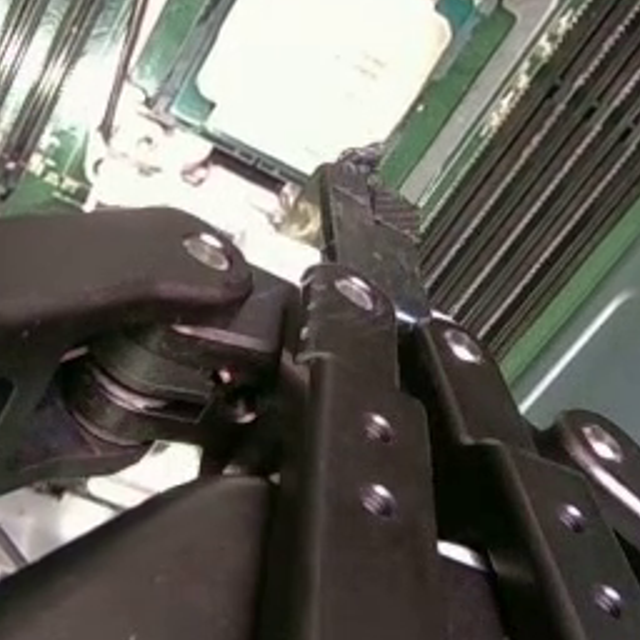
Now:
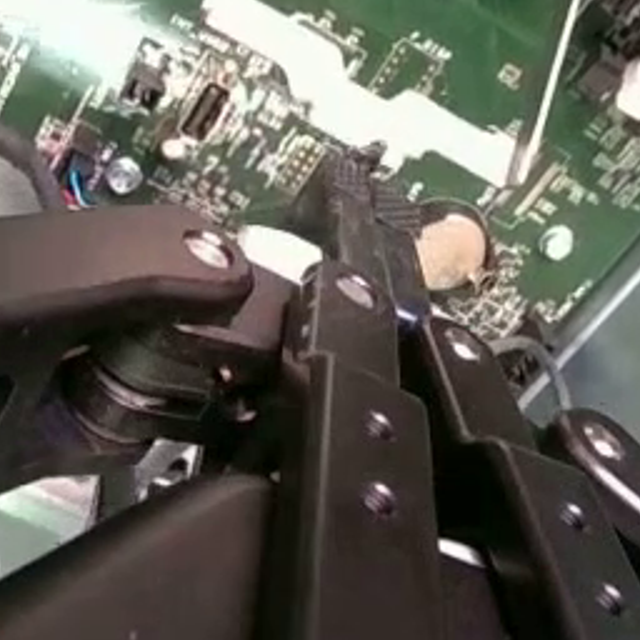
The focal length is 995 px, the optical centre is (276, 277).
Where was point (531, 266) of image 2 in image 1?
hidden
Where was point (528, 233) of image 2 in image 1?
hidden
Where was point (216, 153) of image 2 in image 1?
hidden
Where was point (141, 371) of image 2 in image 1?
moved
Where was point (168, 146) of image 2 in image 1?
hidden
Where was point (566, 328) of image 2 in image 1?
hidden
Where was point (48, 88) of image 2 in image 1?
out of view
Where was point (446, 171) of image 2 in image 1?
hidden
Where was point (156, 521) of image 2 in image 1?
on the gripper
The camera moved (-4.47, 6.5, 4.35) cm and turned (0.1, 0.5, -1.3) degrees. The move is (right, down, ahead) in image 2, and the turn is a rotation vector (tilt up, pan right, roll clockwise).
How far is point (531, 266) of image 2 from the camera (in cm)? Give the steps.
Match in image 1: hidden, so can't triangulate
Depth ~ 23.5 cm
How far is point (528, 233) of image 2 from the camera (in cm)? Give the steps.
Match in image 1: hidden, so can't triangulate
Depth ~ 23.0 cm
